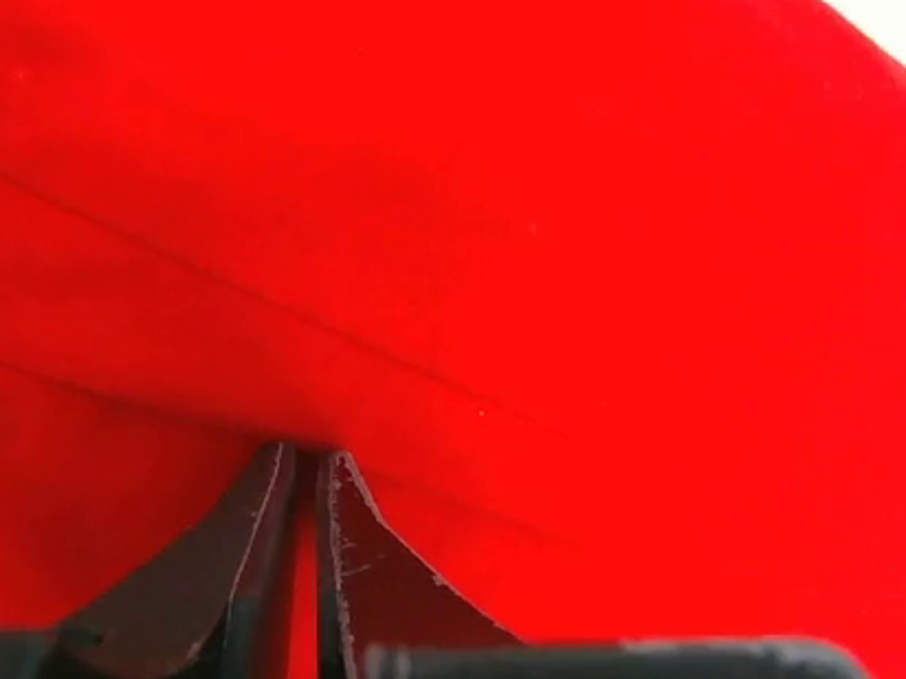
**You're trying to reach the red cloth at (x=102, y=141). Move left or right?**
left

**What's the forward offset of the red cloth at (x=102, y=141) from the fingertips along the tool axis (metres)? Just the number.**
0.021

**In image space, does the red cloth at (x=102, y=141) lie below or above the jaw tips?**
above

